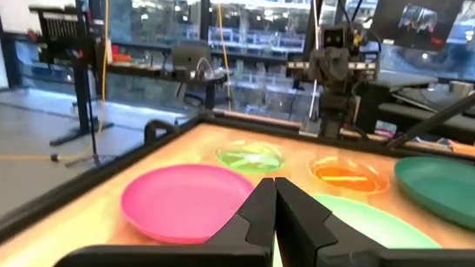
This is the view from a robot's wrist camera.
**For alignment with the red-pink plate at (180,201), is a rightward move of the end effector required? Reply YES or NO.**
NO

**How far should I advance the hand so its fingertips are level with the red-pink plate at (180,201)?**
278 mm

